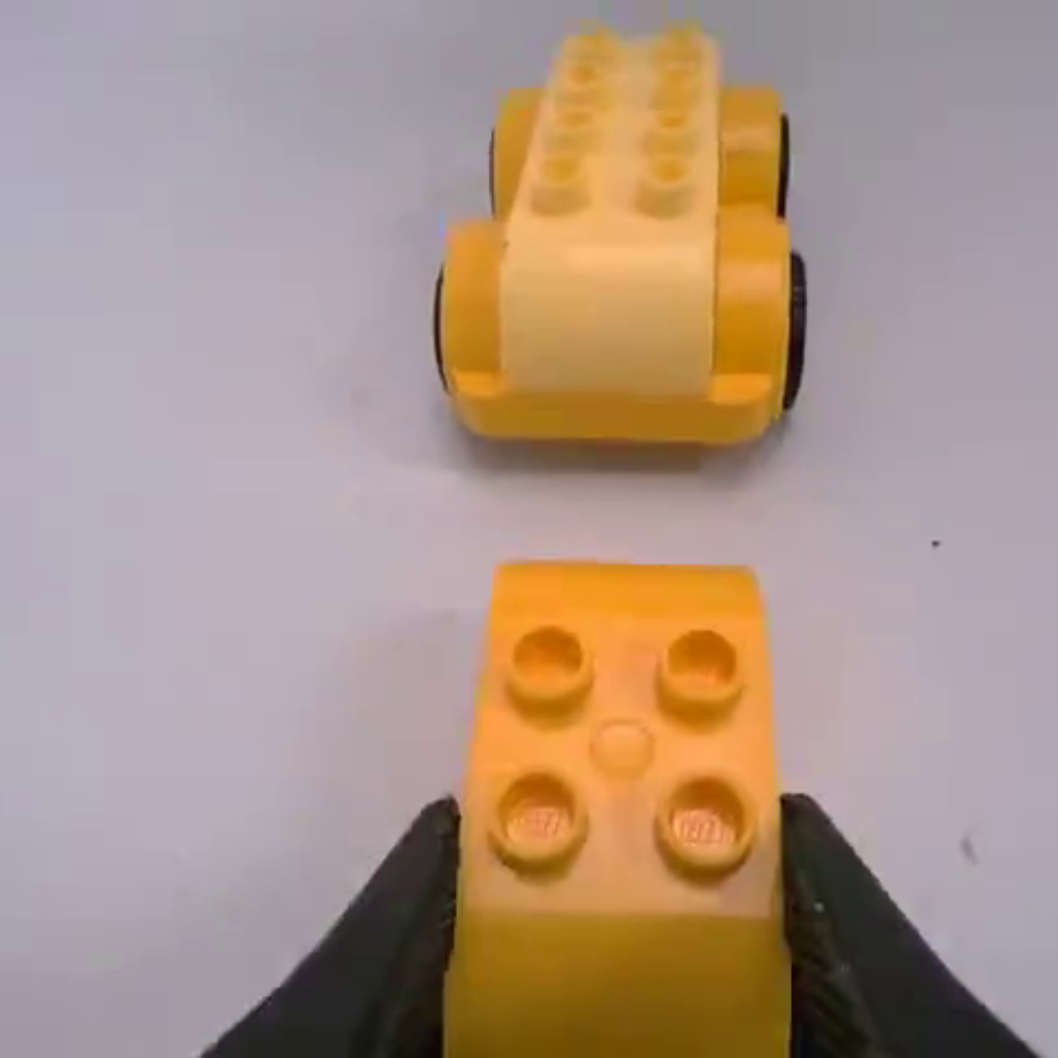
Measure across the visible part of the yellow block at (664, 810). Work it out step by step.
Real size ≈ 3.2 cm
Edge pixels: (463, 810), (776, 810)
Size in pixels = 776 - 463 = 313 px
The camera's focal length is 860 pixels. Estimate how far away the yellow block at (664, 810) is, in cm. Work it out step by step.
Distance = focal length * real size / size in pixels = 860 * 3.2 / 313 = 8.8 cm
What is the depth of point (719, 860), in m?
0.081
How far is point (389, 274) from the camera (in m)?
0.189
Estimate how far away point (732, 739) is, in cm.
9.1
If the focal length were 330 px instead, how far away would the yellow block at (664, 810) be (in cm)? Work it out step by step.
Distance = focal length * real size / size in pixels = 330 * 3.2 / 313 = 3.4 cm
